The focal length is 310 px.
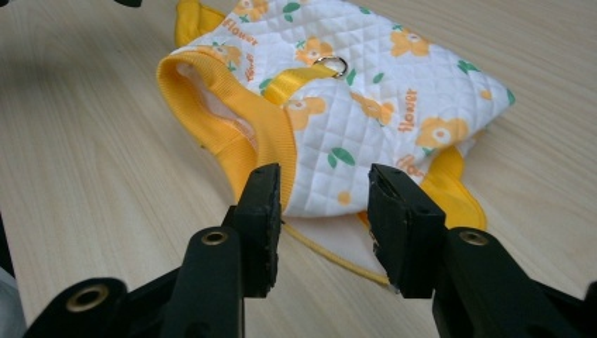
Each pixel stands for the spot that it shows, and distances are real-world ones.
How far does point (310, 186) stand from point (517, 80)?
0.188 m

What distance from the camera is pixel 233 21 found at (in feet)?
0.780

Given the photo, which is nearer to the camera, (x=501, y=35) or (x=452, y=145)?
(x=452, y=145)

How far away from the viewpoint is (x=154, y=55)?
273 mm

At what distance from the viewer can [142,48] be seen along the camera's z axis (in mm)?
279

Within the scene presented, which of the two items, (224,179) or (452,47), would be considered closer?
(224,179)

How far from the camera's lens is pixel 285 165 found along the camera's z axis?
16.2cm

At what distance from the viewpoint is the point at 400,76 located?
0.622ft

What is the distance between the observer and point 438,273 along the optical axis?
7.2 cm

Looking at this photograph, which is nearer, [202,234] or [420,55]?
[202,234]

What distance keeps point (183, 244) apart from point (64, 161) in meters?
0.117

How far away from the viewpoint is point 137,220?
0.185 metres

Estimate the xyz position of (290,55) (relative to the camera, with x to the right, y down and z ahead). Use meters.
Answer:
(-0.005, -0.083, 0.224)

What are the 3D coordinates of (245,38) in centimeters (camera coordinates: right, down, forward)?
(-4.0, -9.9, 23.3)

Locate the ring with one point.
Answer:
(331,65)

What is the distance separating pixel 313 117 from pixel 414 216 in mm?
105

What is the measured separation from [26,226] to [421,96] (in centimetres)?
25.4

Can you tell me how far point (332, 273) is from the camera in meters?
0.161
